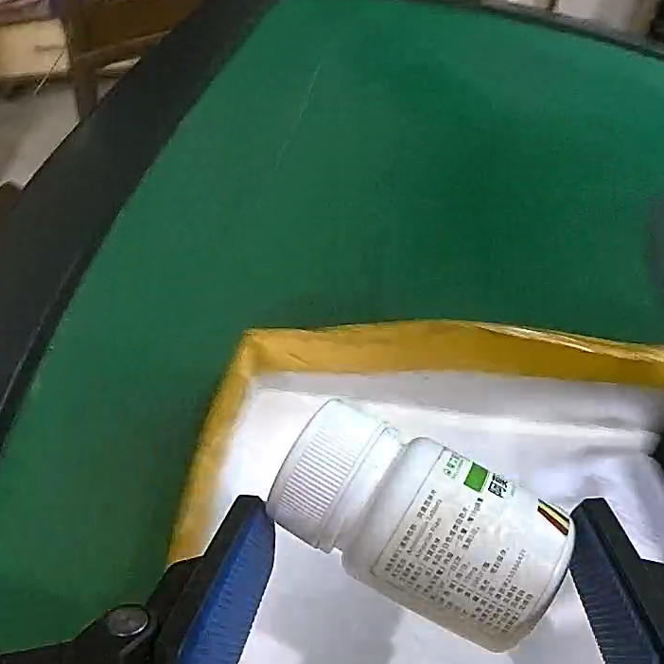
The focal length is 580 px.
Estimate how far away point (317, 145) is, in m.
0.317
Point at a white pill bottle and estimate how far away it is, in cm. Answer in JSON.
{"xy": [426, 527], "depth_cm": 9.2}
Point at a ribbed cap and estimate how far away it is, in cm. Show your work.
Location: (336, 437)
Edge pixels: (294, 535), (351, 407)
Span in the image = √((351 - 294)² + (535 - 407)²) = 140 px
Actual span ≈ 2.6 cm
Depth = focal length × actual span / span in the image = 580 × 2.6 / 140 = 10.8 cm
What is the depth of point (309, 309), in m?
0.237
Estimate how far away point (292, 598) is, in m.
0.156
